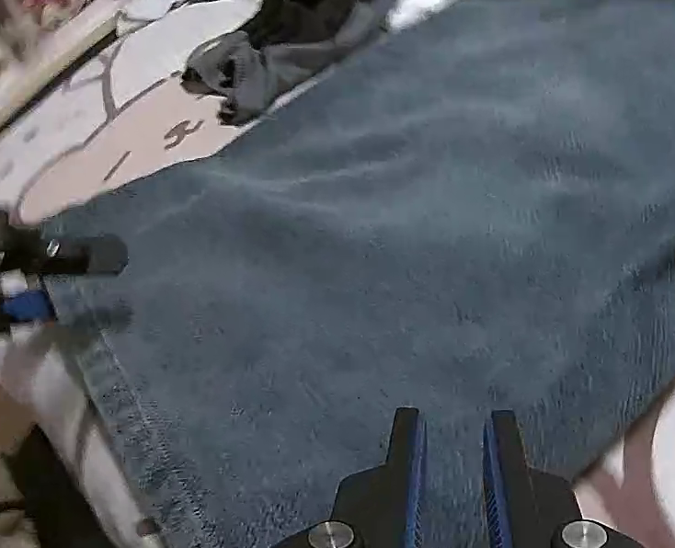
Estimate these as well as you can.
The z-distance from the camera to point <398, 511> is 0.086 m.
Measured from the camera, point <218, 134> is 0.389 m away.
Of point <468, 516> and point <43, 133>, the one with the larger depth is point <43, 133>.
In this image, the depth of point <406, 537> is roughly 0.080 m.
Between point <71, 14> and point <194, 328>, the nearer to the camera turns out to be point <194, 328>.
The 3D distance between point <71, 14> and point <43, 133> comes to 0.268 m.
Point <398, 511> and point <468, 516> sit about 0.100 m from each other.
